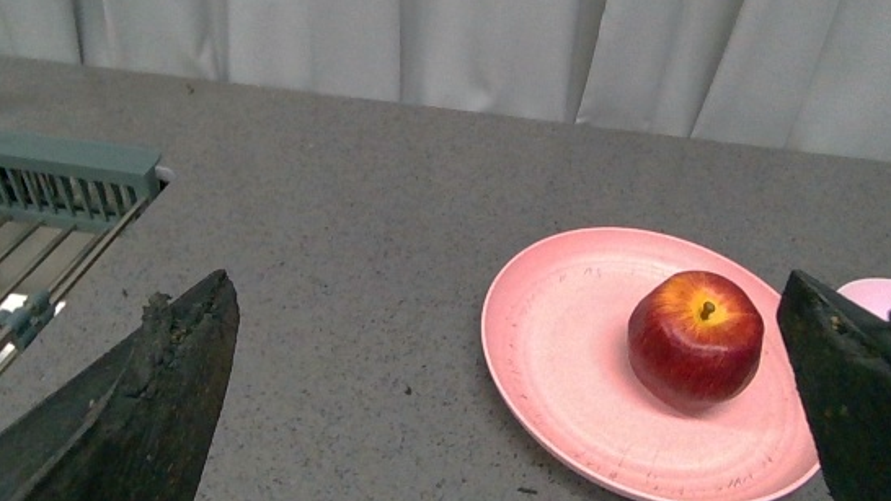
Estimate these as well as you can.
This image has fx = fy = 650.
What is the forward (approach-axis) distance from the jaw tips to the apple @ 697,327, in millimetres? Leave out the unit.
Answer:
205
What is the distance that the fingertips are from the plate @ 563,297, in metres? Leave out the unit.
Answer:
0.403
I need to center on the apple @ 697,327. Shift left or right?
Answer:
right
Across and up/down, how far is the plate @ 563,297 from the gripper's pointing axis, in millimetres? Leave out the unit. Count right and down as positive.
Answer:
82, 259
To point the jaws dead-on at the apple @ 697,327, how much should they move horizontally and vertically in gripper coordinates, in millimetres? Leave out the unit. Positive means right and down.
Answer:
141, 202
